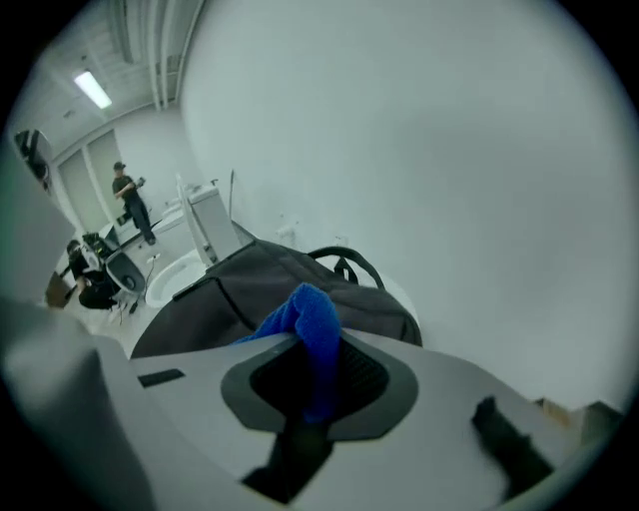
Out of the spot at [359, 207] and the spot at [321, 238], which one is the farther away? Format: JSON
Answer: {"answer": "spot at [321, 238]"}
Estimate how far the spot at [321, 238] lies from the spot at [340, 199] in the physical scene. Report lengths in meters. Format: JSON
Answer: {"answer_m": 0.232}
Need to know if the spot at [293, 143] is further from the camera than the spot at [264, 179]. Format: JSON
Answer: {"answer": false}
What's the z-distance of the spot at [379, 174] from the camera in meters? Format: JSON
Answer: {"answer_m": 0.416}
